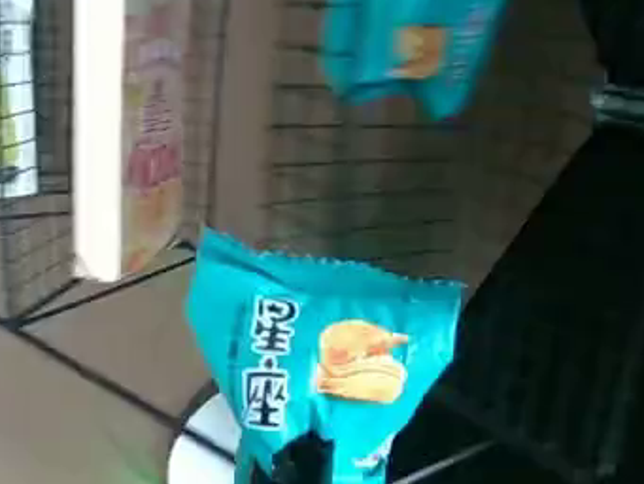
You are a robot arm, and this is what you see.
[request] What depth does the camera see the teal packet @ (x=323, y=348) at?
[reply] 13.6 centimeters
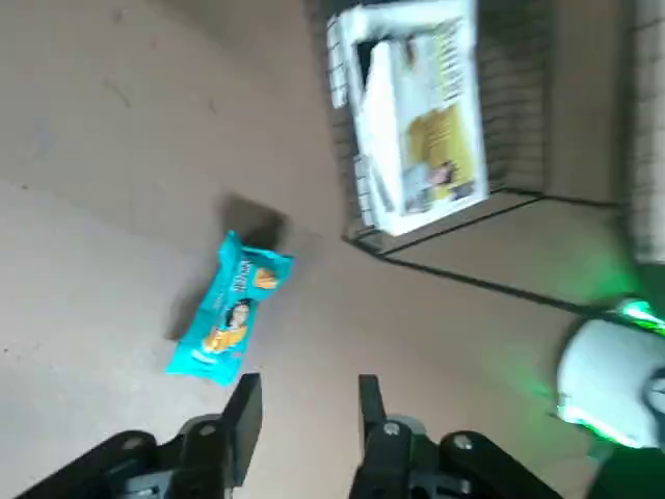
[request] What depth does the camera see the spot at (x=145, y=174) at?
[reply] 28.3 centimeters
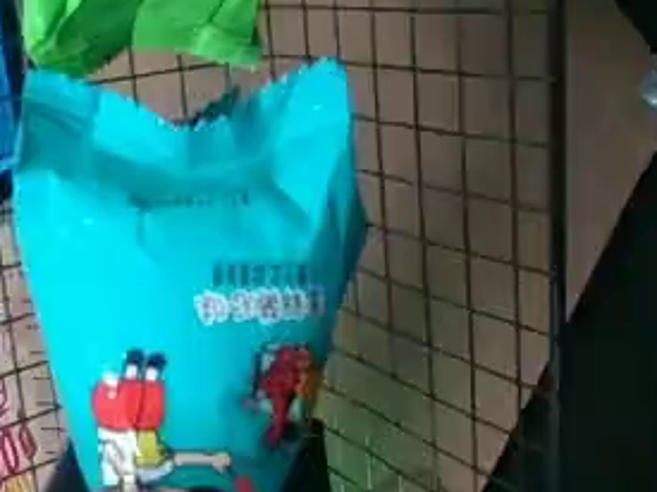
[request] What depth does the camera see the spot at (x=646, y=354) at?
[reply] 85.8 centimeters
